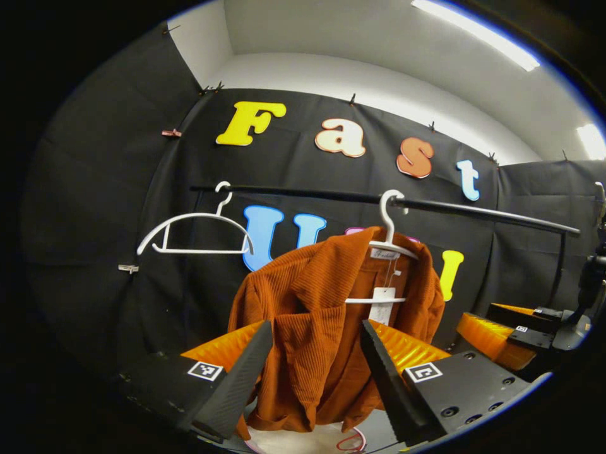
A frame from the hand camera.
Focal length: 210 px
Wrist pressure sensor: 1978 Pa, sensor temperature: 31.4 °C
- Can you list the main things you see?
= Garment, hangers, rail, colourful letters, black backdrop, gripper fingers
- Camera distance of the black rail @ [483, 214], in centimeters? Digits only.
= 20.0
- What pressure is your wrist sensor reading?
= 1978 Pa
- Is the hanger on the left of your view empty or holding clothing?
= It's empty
- Distance of pixel [327, 198] from the lens, in centimeters? Digits only.
= 32.4
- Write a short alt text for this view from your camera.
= A robot gripper faces a rust-coloured corduroy garment on a rail, with colourful letters behind it.
- Could you estimate how far pixel [399, 99] is from the camera, in centimeters? Digits only.
= 121.1
